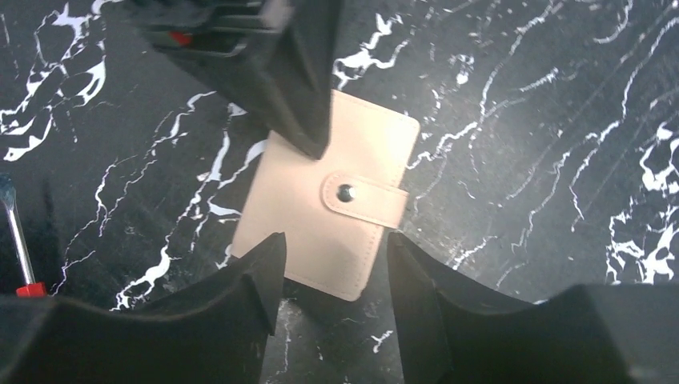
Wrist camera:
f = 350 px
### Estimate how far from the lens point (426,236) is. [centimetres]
20.5 centimetres from the camera.

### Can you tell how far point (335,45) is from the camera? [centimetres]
Roughly 15.7 centimetres from the viewpoint.

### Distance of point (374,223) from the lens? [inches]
Roughly 7.8 inches.

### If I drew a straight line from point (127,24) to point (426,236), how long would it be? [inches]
Looks like 8.5 inches.

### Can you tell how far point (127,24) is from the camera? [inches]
Estimated at 7.9 inches.

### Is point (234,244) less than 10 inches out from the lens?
yes

